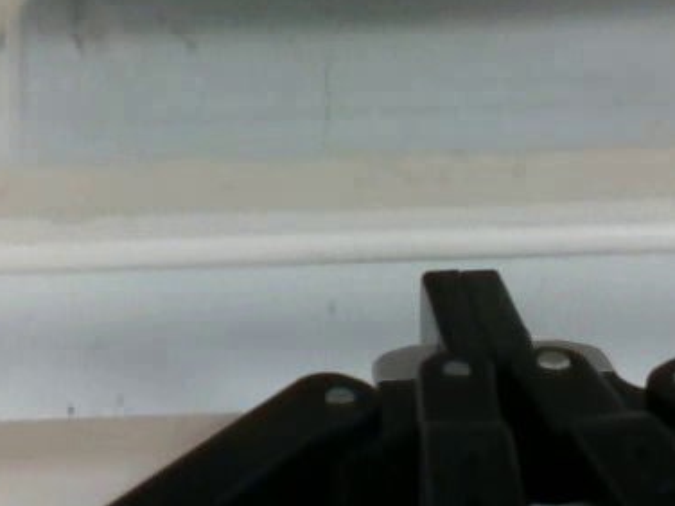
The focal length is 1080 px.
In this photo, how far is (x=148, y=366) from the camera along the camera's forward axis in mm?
342

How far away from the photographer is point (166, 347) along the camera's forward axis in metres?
0.34

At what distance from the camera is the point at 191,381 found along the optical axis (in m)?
0.34

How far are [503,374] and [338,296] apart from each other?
20.2 cm

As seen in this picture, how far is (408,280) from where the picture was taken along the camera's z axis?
356 mm

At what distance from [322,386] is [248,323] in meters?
0.20

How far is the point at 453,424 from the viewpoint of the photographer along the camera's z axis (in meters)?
0.13

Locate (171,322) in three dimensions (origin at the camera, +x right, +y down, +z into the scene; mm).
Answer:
(-53, 22, 349)

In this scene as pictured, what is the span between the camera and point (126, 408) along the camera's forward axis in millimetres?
337

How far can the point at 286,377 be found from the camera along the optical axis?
1.117 ft

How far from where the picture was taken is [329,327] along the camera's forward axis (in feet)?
1.14

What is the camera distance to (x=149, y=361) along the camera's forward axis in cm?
34.3

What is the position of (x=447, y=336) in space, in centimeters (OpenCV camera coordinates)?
(1.6, 1.2, 16.3)

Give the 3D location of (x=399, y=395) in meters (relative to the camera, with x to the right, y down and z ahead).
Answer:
(0.008, 0.020, 0.151)
